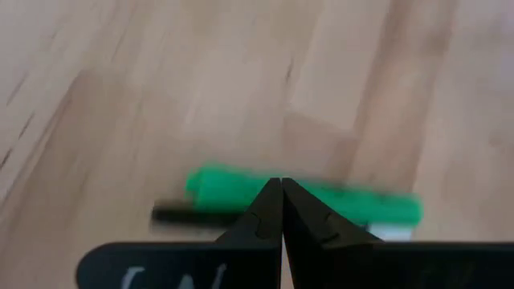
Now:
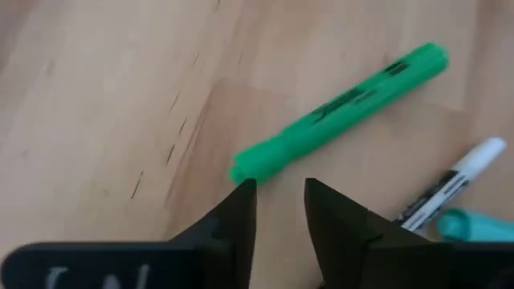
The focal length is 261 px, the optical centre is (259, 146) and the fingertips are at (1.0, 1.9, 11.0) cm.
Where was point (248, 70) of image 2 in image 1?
[129, 61]
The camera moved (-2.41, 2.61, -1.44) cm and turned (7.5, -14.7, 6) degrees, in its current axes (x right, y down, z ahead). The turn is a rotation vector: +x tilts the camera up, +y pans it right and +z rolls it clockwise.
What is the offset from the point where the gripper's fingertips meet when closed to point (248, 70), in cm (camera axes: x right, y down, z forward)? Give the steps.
Same point in image 1: (129, 61)
Lens distortion: small
Without the rotation = (129, 61) rotated by (-7.5, 14.7, -6) degrees = (202, 112)
Disparity in x = 202 - 248 = -46 px
Pixels from centre = 202 - 259 = -57 px
Depth = (focal length * move right - pixels from centre * move ahead) / disparity = (261 * (-2.41) - (-57) * (-1.44)) / (-46) = (-629.01 - 82.08) / (-46) = -711.09 / (-46) = 15.5 cm
Right of the camera = (x - centre x) * depth / focal length = (248 - 259) * 15.5 / 261 = -0.7 cm
Down from the camera = (y - centre y) * depth / focal length = (70 - 146) * 15.5 / 261 = -4.5 cm
Offset = (right, down, depth) - fingertips = (-0.7, -4.5, 15.5) - (1.0, 1.9, 11.0) = (-1.7, -6.4, 4.5) cm
Between the fingers? no
